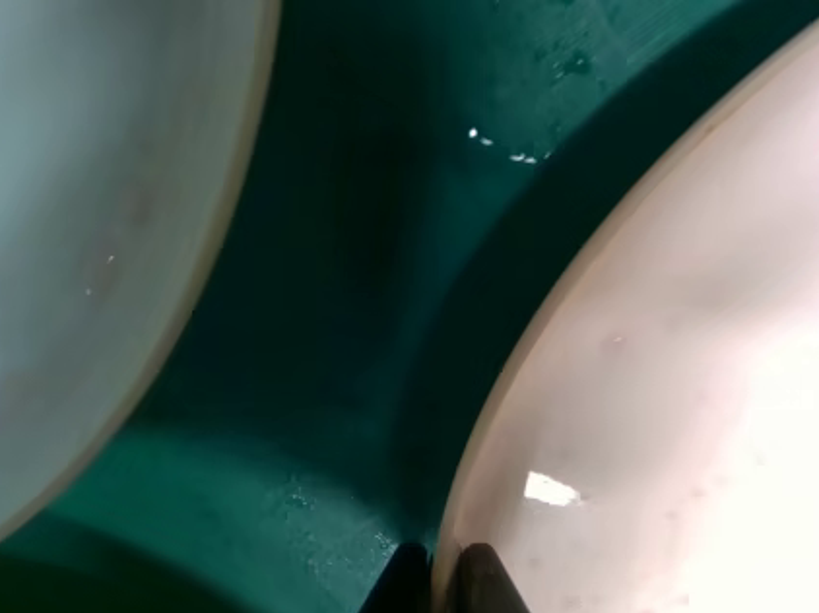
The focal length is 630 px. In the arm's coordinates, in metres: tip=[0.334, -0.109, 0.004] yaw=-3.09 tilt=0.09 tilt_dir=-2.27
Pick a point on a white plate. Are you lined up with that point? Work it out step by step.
White plate: pixel (37, 125)
Where the gripper would land: (433, 537)
Offset right in the image ≈ -0.047 m
Offset up in the image ≈ 0.063 m
Image right, in the arm's axes = (cos(yaw), sin(yaw)) = (cos(-3.09), sin(-3.09)) = (-0.999, -0.052)
Image up, in the arm's axes = (-sin(yaw), cos(yaw)) = (0.052, -0.999)
Move = offset right × image right + offset up × image up = -0.047 × (-0.999, -0.052) + 0.063 × (0.052, -0.999) = (0.050, -0.060) m
New position = tip + move = (0.334, -0.109) + (0.050, -0.060) = (0.384, -0.169) m
Distance to move = √(0.050² + (-0.060)²) = 0.078 m
Lined up (within 0.02 m)? 0.078 ≥ 0.02, so no
